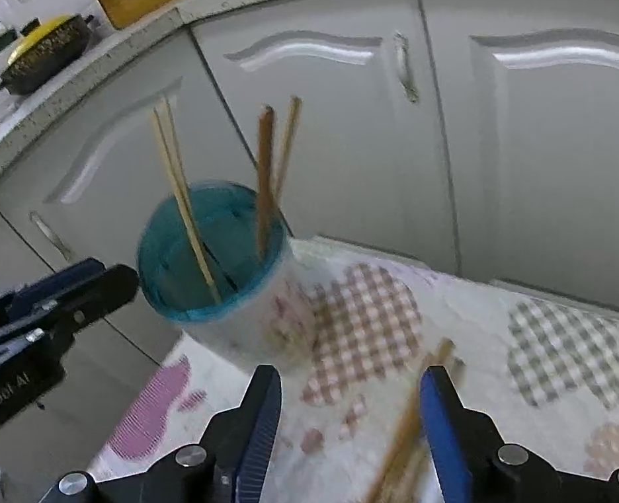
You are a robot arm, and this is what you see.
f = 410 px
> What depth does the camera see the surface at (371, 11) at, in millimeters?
477
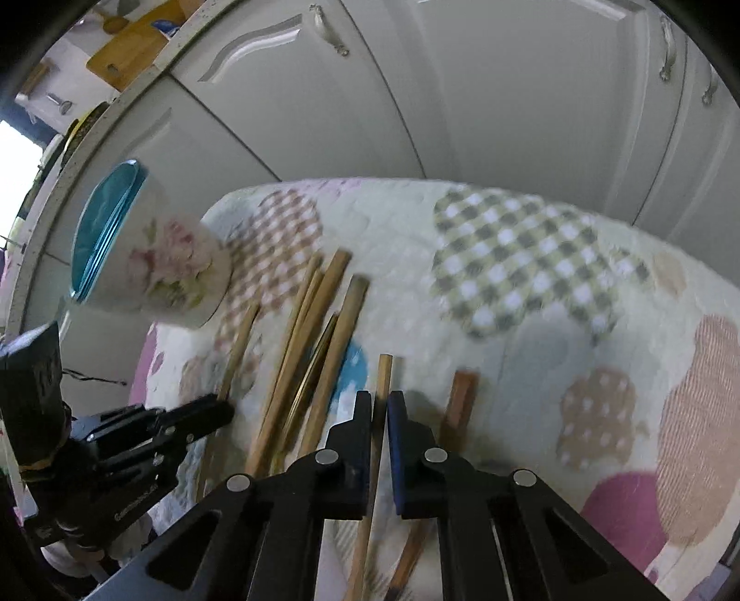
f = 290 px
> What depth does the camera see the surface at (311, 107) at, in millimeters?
419
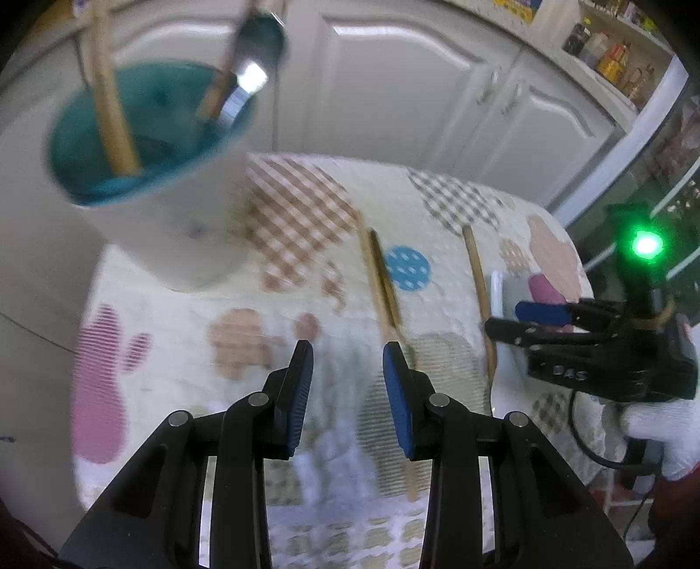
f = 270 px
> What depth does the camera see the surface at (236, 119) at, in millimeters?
104
